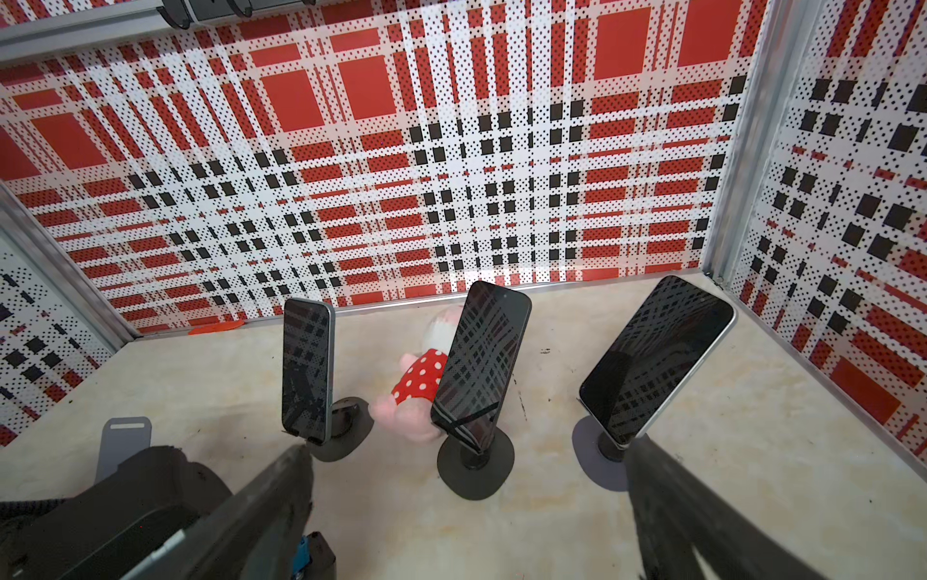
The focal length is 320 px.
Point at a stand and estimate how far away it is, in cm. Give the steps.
Location: (474, 474)
Edges: (438, 472), (513, 459)
Size in pixels = sqrt((513 - 438)^2 + (472 - 459)^2) = 76 px
True size ≈ 8.4 cm
Depth = focal length * true size / size in pixels = 320 * 8.4 / 76 = 35.4 cm
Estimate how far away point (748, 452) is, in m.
0.327
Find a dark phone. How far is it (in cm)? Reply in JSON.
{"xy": [307, 315], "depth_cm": 35.1}
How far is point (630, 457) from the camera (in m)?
0.093
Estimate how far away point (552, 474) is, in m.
0.338
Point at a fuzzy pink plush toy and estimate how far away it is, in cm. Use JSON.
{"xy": [400, 409], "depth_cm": 33.5}
